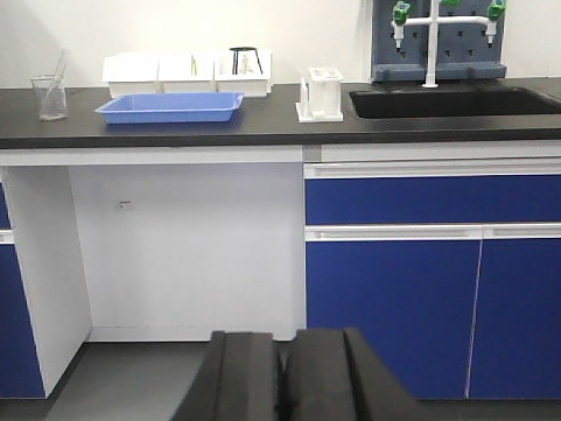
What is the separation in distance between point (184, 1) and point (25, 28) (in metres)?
0.530

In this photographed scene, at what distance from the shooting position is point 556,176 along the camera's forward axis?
1219 mm

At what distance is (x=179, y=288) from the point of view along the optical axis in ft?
5.733

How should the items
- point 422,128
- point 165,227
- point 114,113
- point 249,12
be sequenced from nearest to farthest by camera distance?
1. point 422,128
2. point 114,113
3. point 165,227
4. point 249,12

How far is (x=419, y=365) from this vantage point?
1.383m

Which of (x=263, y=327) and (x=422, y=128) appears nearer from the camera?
(x=422, y=128)

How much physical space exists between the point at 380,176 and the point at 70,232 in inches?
36.03

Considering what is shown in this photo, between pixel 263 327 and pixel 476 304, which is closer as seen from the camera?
pixel 476 304

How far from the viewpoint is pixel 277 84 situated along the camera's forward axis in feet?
6.145

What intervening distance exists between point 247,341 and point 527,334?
54.55 inches

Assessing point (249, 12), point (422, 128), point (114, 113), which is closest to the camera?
point (422, 128)

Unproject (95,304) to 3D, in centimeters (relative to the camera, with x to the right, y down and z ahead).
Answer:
(-57.1, 29.3, 177.7)

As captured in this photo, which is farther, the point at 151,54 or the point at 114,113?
the point at 151,54

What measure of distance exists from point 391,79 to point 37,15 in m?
1.141

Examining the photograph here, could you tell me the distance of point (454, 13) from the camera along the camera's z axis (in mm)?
1762

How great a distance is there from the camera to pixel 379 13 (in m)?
1.773

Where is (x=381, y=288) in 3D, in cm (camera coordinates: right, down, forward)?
(23.4, 18.1, 132.2)

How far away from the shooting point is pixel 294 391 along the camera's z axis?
3.72 inches

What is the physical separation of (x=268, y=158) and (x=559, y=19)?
1.155 metres

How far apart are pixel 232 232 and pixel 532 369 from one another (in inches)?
33.84

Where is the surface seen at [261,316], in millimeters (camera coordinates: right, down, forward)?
(-58, 329, 1769)

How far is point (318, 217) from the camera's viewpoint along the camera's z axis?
1.274m

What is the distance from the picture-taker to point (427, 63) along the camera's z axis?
1.801 m
